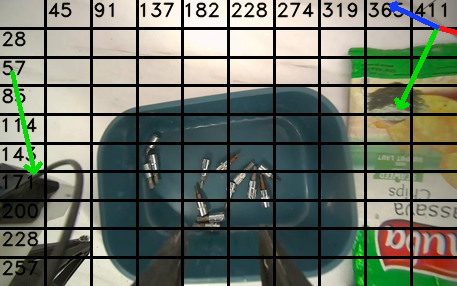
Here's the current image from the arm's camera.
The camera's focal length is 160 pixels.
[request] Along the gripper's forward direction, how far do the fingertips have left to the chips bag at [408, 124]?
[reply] about 0.112 metres
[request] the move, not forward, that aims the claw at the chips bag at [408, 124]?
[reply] 0.210 metres right, 0.024 metres up
